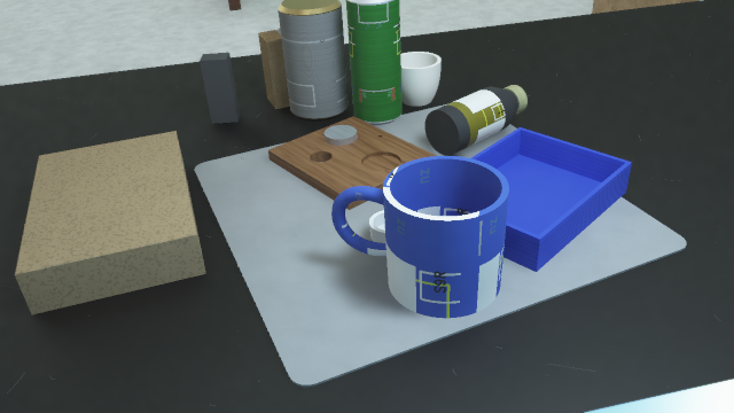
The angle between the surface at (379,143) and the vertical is 90 deg.
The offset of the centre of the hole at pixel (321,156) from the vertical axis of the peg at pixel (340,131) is 4.1 centimeters.
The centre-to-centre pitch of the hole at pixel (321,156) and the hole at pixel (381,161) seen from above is 5.8 centimeters.
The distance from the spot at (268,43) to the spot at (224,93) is 7.3 centimeters.
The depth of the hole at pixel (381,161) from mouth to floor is 0.4 centimeters.
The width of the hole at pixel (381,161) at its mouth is 3.7 centimeters.
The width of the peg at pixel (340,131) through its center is 3.2 centimeters.
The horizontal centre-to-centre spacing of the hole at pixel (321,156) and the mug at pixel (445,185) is 20.3 centimeters.
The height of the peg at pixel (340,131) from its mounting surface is 0.7 centimeters.
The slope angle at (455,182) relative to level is 90 deg.
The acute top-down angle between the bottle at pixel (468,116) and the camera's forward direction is 51 deg.
